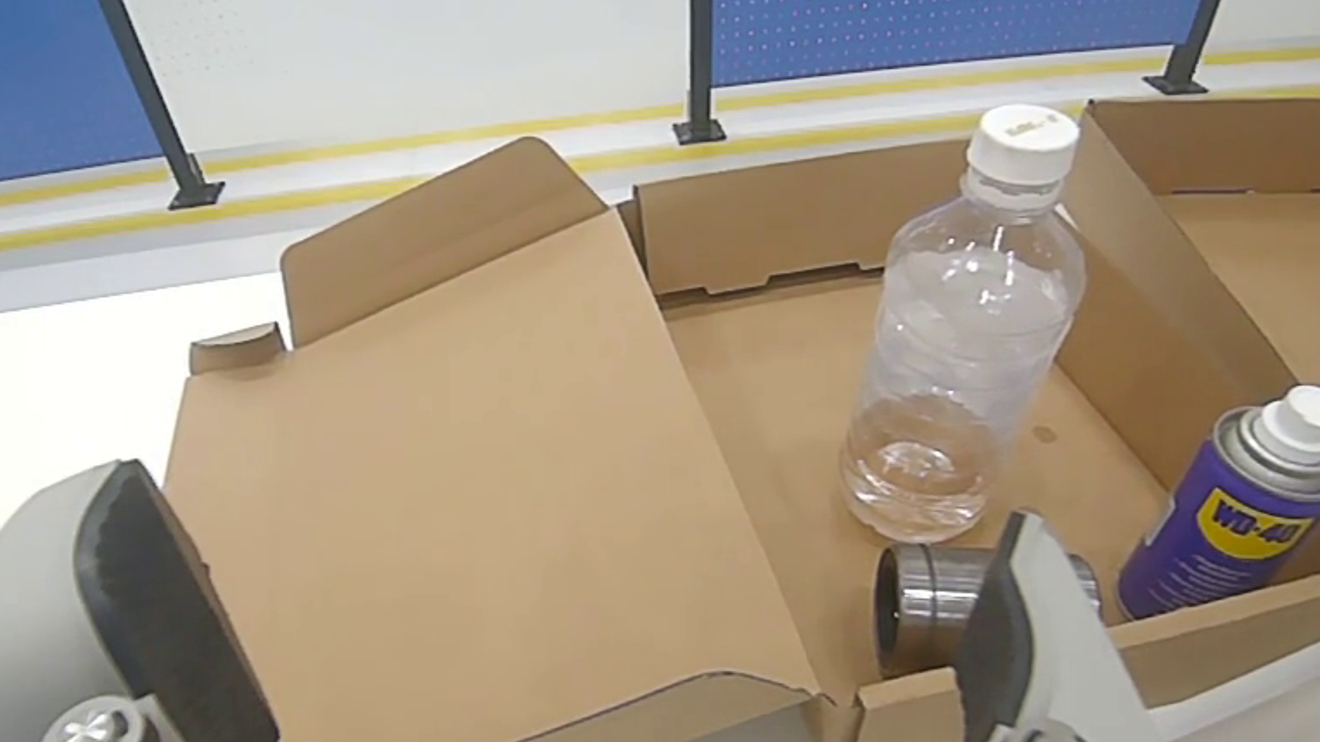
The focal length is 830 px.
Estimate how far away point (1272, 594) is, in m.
0.263
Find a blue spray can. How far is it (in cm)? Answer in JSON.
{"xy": [1270, 466], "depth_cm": 26.4}
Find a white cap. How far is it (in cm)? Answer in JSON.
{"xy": [1025, 149], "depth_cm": 24.5}
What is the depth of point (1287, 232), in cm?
50.3
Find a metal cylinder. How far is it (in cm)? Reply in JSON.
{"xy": [924, 587], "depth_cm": 29.7}
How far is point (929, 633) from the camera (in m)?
0.294
